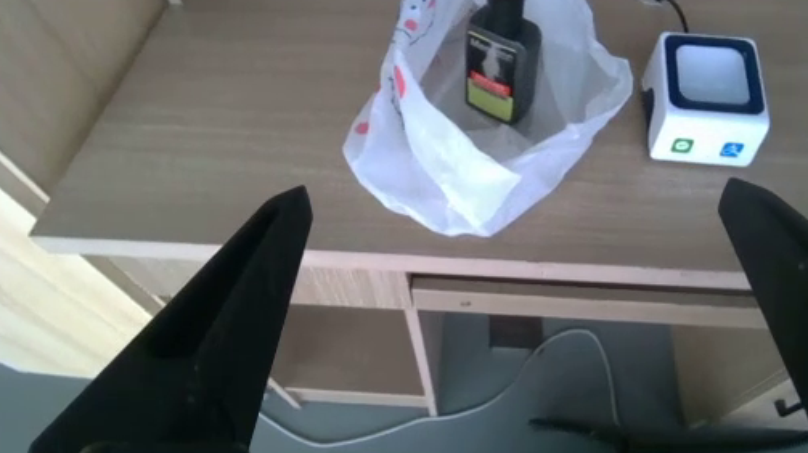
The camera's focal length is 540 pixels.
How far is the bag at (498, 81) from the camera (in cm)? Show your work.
Actual span: about 17.5 cm
Endpoints: (395, 30), (597, 131)
Apparent span = sqrt((597 - 395)^2 + (131 - 30)^2) = 226 px
Distance = focal length * actual span / apparent span = 540 * 17.5 / 226 = 41.8 cm
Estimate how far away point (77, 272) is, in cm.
59.6
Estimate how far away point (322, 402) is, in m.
1.055
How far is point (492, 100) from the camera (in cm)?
50.4
